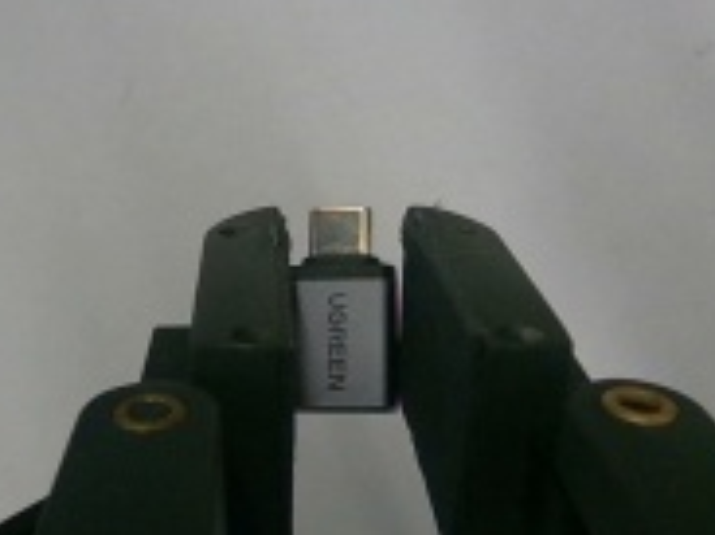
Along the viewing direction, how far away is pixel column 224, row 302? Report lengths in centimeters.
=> 8.7
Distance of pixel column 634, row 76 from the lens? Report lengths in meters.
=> 0.181
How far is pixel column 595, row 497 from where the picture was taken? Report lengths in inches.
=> 2.7
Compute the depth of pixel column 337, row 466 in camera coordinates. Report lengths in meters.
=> 0.168
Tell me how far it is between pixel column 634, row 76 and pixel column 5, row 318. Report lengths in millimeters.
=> 149
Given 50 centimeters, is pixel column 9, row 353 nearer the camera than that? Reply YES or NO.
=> YES.
